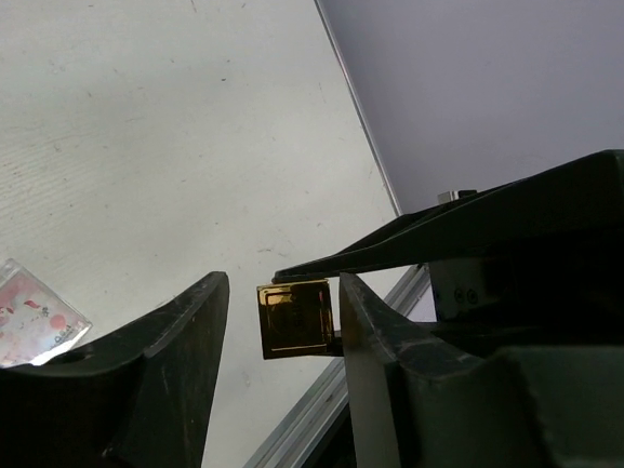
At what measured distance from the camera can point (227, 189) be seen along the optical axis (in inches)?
14.68

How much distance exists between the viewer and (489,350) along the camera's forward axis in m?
0.14

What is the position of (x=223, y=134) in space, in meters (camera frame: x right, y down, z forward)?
(-0.080, -0.089, 0.378)

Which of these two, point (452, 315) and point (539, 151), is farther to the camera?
point (539, 151)

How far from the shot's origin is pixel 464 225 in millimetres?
144

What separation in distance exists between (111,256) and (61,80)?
125mm

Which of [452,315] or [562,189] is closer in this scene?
[562,189]

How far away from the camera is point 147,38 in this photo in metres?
0.33

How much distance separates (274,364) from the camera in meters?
0.39

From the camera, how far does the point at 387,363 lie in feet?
0.24

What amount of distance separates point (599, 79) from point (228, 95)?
386 mm

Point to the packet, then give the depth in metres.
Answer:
(18, 319), 0.234 metres

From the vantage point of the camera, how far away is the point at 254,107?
41.1cm

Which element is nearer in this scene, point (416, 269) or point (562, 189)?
point (562, 189)

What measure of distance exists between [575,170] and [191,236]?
10.97 inches

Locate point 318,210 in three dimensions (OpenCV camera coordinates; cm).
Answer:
(0.7, -2.6, 46.0)

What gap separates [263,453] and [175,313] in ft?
1.03

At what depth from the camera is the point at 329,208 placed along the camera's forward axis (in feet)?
1.56
